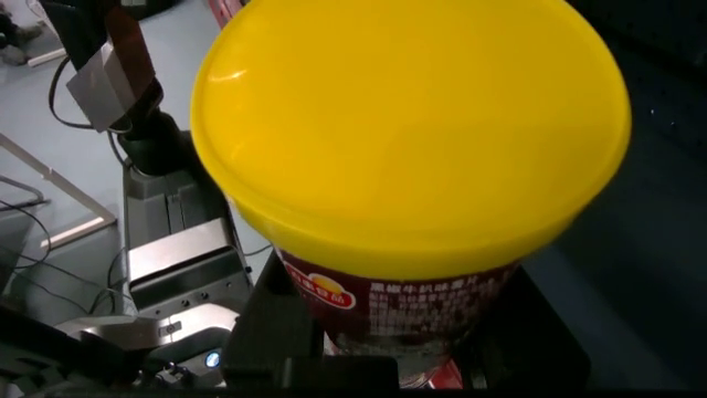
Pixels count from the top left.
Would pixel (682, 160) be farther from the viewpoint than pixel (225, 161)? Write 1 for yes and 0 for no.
1
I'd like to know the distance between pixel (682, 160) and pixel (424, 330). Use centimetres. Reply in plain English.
The vector from pixel (682, 160) to pixel (424, 330) has a length of 40.4 cm.
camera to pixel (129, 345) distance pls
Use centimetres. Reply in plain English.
The distance from the camera to pixel (129, 345) is 41.9 cm.
